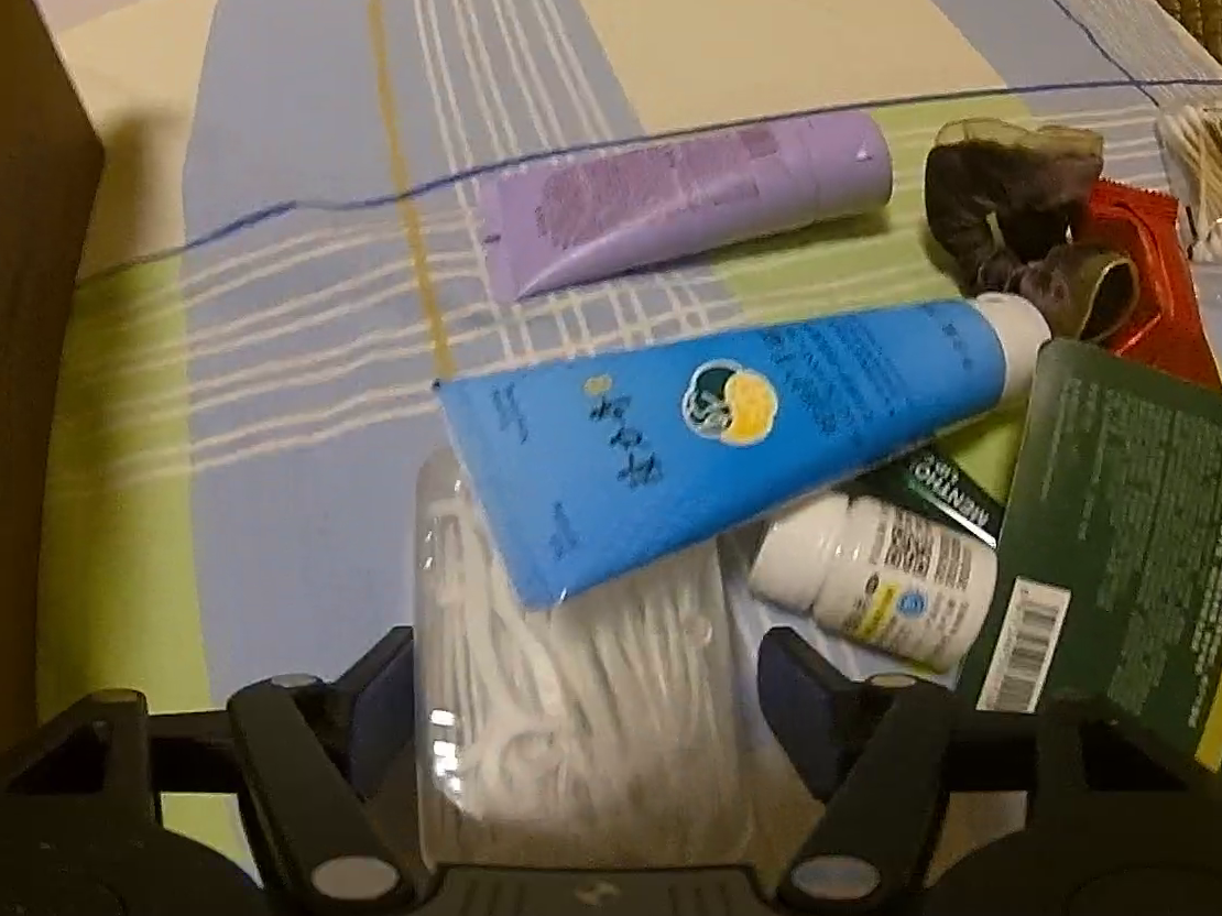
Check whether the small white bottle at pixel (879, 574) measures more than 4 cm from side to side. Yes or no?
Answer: no
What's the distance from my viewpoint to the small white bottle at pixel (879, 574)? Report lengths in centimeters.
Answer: 14.7
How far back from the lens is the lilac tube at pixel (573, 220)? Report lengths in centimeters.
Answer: 20.6
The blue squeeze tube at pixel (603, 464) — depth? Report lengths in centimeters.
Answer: 13.7
